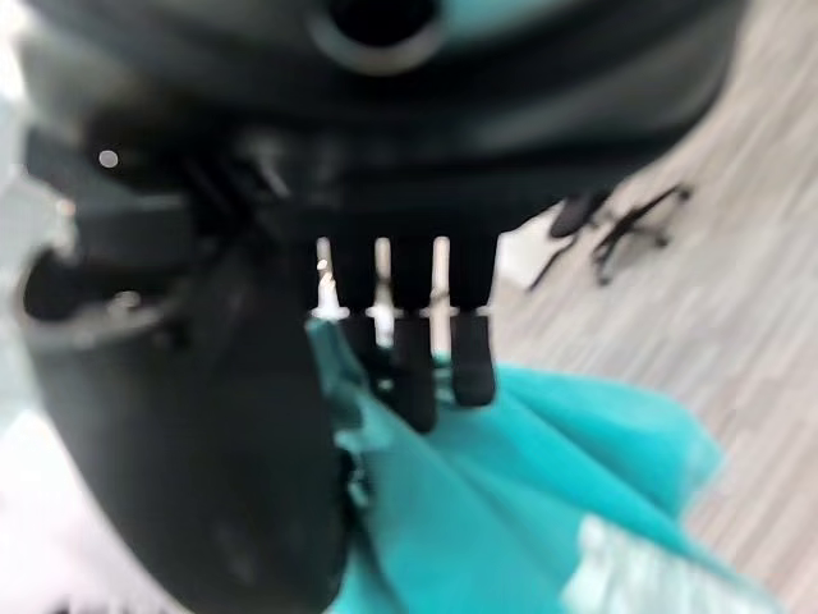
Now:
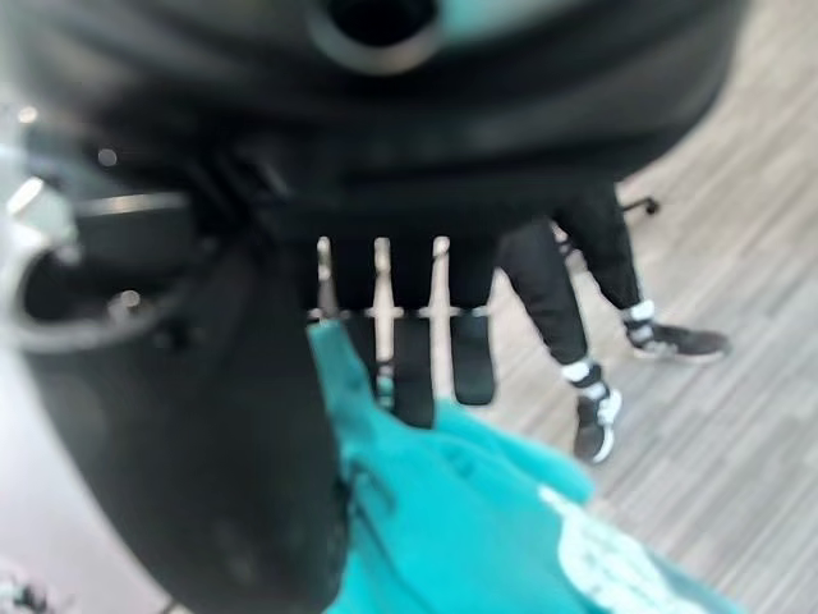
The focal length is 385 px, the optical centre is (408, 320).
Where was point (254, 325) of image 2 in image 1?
on the gripper
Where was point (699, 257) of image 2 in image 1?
[741, 232]
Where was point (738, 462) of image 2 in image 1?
[813, 414]
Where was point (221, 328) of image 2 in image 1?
on the gripper
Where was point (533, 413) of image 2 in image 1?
hidden
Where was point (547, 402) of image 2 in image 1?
hidden
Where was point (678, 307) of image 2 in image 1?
[729, 285]
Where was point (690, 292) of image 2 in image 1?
[739, 266]
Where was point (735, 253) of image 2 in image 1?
[775, 221]
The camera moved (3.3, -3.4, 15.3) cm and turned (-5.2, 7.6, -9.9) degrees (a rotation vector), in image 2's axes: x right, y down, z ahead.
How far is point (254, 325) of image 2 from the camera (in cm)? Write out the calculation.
In image 1: it moves with the camera, so can't triangulate
Depth ≈ 6.9 cm
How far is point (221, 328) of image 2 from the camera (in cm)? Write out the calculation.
In image 1: it moves with the camera, so can't triangulate
Depth ≈ 6.5 cm
